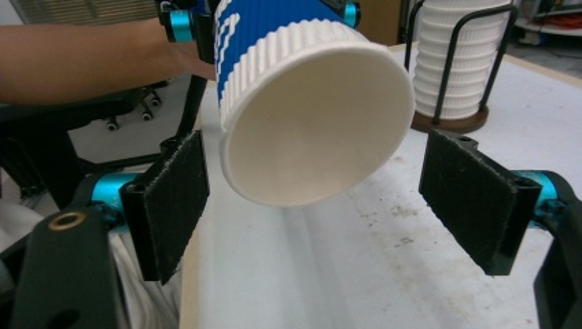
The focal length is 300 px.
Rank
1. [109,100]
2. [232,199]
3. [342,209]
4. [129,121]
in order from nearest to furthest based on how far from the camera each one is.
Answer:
[342,209] → [232,199] → [109,100] → [129,121]

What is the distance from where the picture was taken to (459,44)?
296 mm

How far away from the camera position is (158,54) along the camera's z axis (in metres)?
0.300

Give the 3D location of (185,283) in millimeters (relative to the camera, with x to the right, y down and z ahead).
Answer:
(-79, 90, 224)

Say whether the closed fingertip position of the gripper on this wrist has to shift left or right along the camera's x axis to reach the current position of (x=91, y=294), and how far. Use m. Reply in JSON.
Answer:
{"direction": "left", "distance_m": 0.041}

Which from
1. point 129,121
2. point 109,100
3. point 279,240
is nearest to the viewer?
point 279,240

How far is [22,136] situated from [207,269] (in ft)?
1.069

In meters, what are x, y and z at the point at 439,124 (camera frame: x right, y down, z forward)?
(0.170, -0.046, 0.340)

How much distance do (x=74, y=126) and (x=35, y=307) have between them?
441 millimetres

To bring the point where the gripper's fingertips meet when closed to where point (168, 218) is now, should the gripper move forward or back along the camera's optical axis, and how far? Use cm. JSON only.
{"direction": "back", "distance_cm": 3.4}

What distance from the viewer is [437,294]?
0.644ft

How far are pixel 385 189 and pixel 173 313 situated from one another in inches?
9.81

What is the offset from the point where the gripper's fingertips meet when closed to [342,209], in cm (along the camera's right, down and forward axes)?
(3.7, 3.4, 15.4)

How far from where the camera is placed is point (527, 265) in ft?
0.675

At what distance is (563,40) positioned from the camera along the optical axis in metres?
2.379

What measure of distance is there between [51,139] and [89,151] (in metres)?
1.432

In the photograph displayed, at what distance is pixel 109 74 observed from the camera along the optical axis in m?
0.323

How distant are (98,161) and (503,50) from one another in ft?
5.543

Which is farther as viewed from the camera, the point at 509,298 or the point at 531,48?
the point at 531,48

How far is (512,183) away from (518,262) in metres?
0.188

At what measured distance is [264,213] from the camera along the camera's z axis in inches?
10.72

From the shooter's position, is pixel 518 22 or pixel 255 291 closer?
pixel 255 291

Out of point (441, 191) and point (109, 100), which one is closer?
point (441, 191)

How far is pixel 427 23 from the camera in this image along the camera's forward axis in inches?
12.18

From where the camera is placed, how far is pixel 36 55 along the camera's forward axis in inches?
12.13

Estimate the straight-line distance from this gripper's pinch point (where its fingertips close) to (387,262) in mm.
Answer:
140

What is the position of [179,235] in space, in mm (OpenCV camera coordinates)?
(-31, 20, 84)
